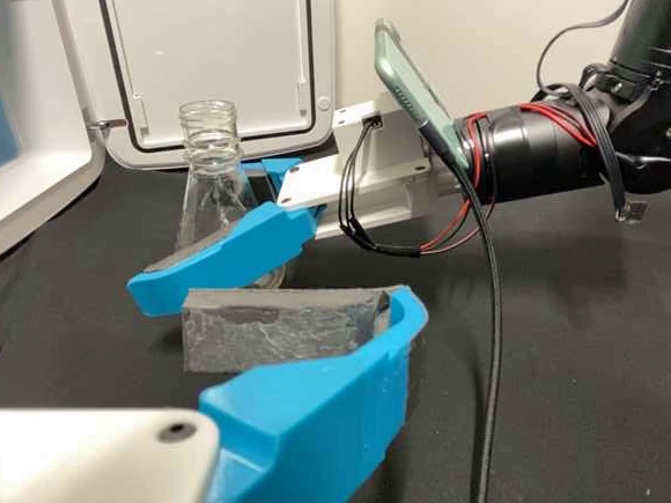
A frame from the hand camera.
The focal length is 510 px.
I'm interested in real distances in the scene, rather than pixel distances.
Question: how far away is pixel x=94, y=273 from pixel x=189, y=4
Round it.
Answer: around 30 cm

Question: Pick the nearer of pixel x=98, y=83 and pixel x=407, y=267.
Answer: pixel x=407, y=267

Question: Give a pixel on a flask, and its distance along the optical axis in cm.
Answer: x=209, y=146, 31 cm

